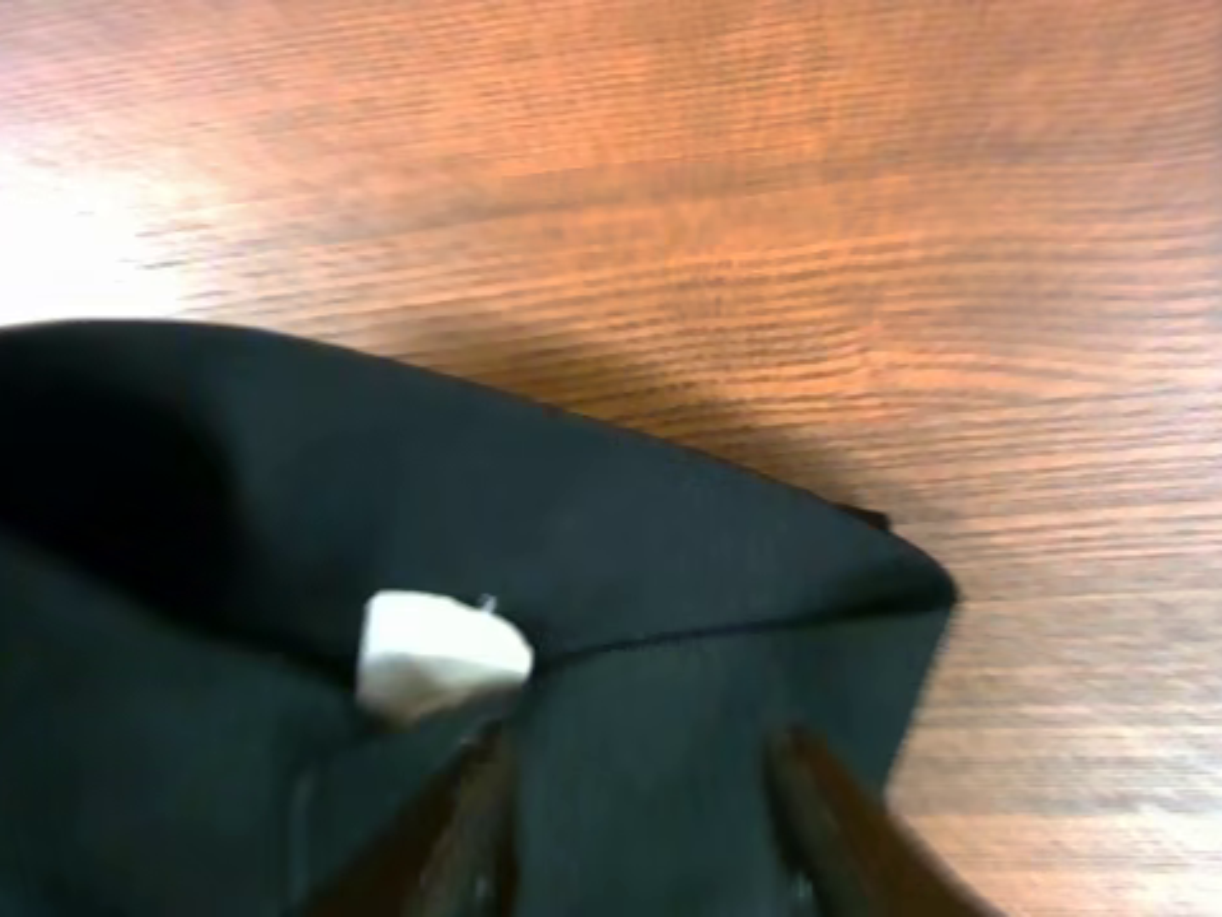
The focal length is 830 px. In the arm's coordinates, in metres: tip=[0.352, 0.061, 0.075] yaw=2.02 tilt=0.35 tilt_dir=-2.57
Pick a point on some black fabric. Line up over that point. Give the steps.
Black fabric: pixel (159, 487)
Going straight down, the gripper lands at: (675, 594)
Offset right in the image: about -0.111 m
Offset up in the image: about 0.021 m
Image right, in the arm's axes = (cos(yaw), sin(yaw)) = (cos(2.02), sin(2.02)) = (-0.434, 0.901)
Image up, in the arm's axes = (-sin(yaw), cos(yaw)) = (-0.901, -0.434)
Move = offset right * image right + offset up * image up = -0.111 * (-0.434, 0.901) + 0.021 * (-0.901, -0.434) = (0.029, -0.109) m
Target = tip + move = (0.352, 0.061) + (0.029, -0.109) = (0.381, -0.048) m
Distance to move = sqrt(0.029^2 + (-0.109)^2) = 0.113 m
Lined up before moving (within 0.02 m)? 0.113 >= 0.02, so no
